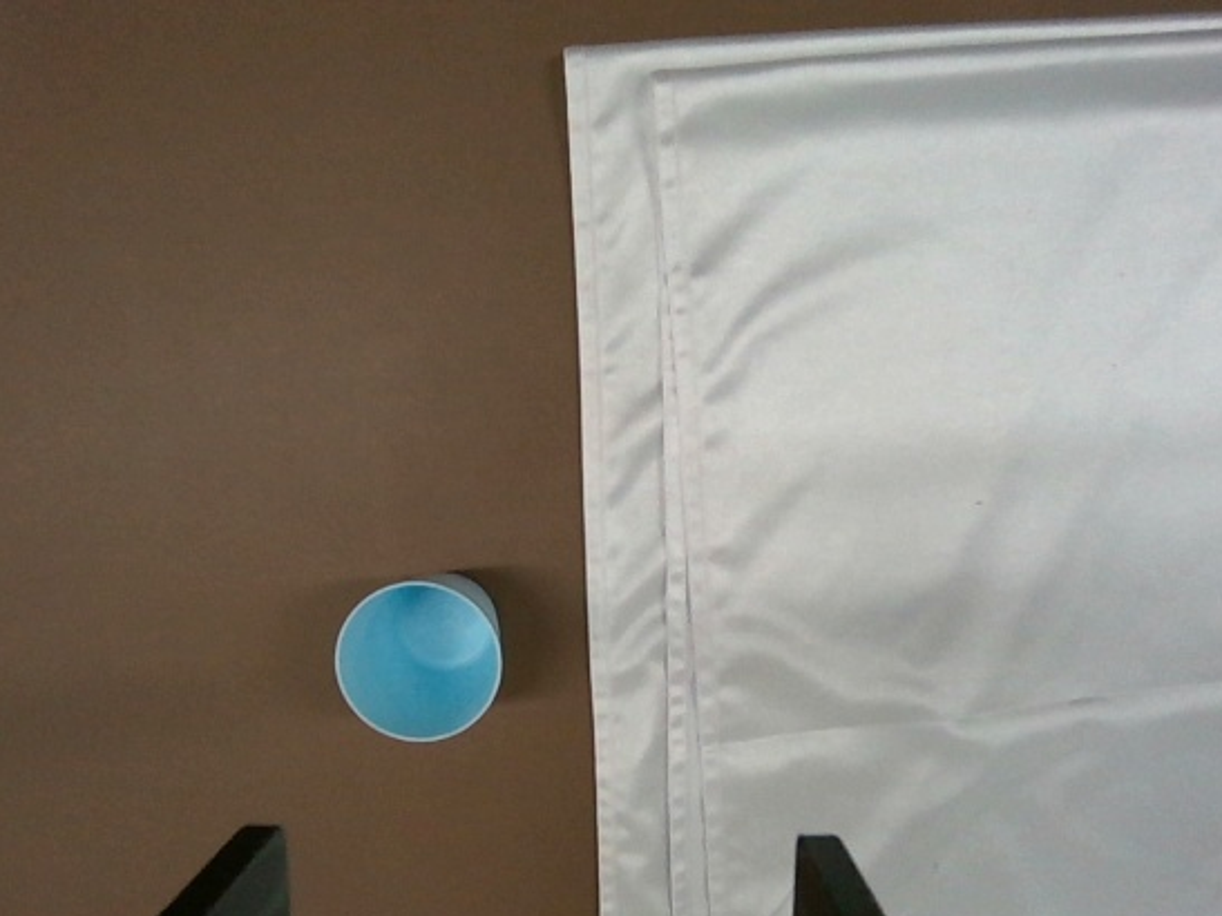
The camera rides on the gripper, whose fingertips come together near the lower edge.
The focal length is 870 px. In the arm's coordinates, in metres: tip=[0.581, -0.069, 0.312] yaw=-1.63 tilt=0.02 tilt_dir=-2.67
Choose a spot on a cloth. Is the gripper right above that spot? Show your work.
Cloth: at (948, 512)
Going straight down, the gripper lands at: (571, 596)
Gap right in the image: about 0.208 m
Gap up in the image: about 0.041 m
Image right, in the arm's axes = (cos(yaw), sin(yaw)) = (cos(-1.63), sin(-1.63)) = (-0.059, -0.998)
Image up, in the arm's axes = (-sin(yaw), cos(yaw)) = (0.998, -0.059)
Move = gap right * image right + gap up * image up = 0.208 * (-0.059, -0.998) + 0.041 * (0.998, -0.059) = (0.029, -0.210) m
Goal = tip + move = (0.581, -0.069) + (0.029, -0.210) = (0.610, -0.279) m
Length of the move = sqrt(0.029^2 + (-0.210)^2) = 0.212 m
Lined up (within 0.02 m)? 0.212 >= 0.02, so no
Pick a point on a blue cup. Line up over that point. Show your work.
Blue cup: at (418, 657)
Going straight down, the gripper lands at: (571, 596)
Gap right in the image: about -0.085 m
Gap up in the image: about -0.032 m
Image right, in the arm's axes = (cos(yaw), sin(yaw)) = (cos(-1.63), sin(-1.63)) = (-0.059, -0.998)
Image up, in the arm's axes = (-sin(yaw), cos(yaw)) = (0.998, -0.059)
Move = gap right * image right + gap up * image up = -0.085 * (-0.059, -0.998) + (-0.032) * (0.998, -0.059) = (-0.027, 0.087) m
Goal = tip + move = (0.581, -0.069) + (-0.027, 0.087) = (0.554, 0.018) m
Length of the move = sqrt((-0.027)^2 + 0.087^2) = 0.091 m
Lined up already (within 0.02 m)? 0.091 >= 0.02, so no
